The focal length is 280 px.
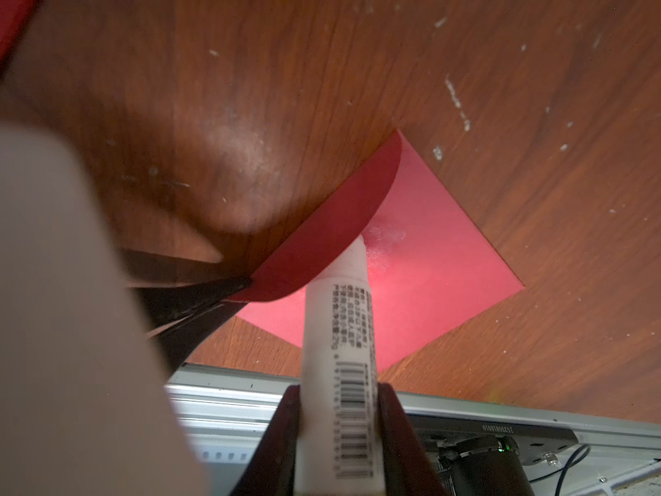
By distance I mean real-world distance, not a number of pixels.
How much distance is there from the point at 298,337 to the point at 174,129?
0.364ft

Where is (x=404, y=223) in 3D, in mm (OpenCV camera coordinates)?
(31, -10, 114)

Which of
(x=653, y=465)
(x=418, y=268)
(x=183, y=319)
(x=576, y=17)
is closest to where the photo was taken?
(x=576, y=17)

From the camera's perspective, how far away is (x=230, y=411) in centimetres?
20.6

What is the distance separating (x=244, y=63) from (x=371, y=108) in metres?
0.039

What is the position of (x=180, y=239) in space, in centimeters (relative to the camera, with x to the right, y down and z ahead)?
(-6.0, -0.3, 11.5)

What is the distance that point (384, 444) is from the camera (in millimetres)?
70

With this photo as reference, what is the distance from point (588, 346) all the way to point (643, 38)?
174 mm

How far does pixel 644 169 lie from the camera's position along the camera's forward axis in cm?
10.2

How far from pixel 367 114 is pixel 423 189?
0.114ft

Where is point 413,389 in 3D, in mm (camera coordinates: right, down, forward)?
(61, 96, 201)

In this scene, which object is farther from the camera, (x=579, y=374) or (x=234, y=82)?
(x=579, y=374)

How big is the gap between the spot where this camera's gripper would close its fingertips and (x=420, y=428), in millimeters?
188

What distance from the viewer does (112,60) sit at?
3.09 inches

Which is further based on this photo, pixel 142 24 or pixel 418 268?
pixel 418 268

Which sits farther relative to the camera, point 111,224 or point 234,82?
point 111,224

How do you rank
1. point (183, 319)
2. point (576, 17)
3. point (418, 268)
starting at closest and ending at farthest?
point (576, 17)
point (183, 319)
point (418, 268)

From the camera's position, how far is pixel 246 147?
94mm

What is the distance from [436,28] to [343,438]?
10.6 centimetres

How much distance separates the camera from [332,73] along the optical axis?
82mm

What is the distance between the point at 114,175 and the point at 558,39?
145 millimetres

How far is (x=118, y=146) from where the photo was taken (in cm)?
9.2

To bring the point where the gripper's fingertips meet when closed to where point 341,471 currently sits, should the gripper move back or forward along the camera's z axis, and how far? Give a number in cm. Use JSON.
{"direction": "back", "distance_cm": 2.8}

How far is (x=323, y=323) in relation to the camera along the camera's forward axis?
86mm

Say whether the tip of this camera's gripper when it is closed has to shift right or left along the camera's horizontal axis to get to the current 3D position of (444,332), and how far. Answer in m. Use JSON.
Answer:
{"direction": "right", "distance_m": 0.061}

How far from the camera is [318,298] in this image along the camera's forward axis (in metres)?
0.091

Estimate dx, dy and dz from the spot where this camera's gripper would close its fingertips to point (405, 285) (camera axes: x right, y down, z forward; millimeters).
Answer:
(32, -32, 40)
